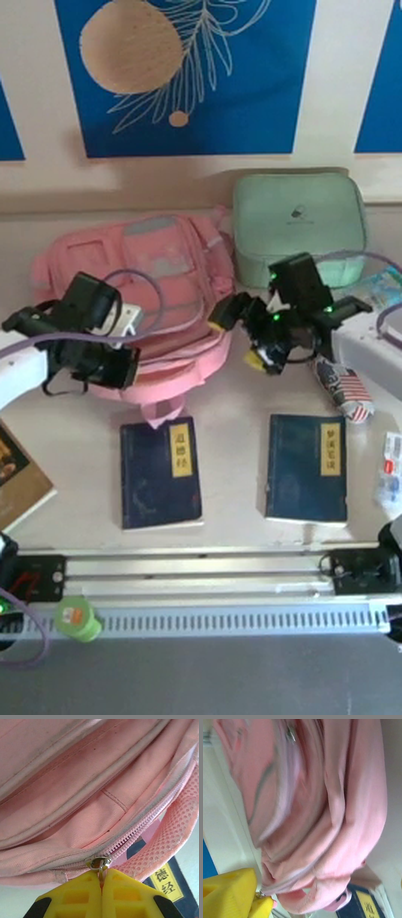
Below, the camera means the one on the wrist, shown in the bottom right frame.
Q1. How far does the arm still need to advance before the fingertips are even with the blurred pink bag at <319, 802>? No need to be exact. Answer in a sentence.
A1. Along where the gripper points, the separation between its tips and the blurred pink bag at <319, 802> is 7 centimeters.

